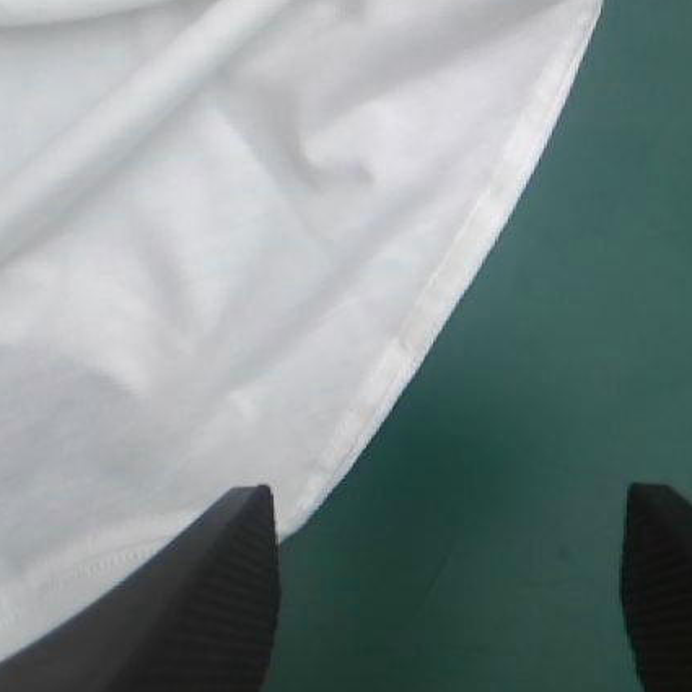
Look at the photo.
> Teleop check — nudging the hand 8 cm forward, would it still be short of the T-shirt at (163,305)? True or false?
True.
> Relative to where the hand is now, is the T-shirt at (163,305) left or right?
left
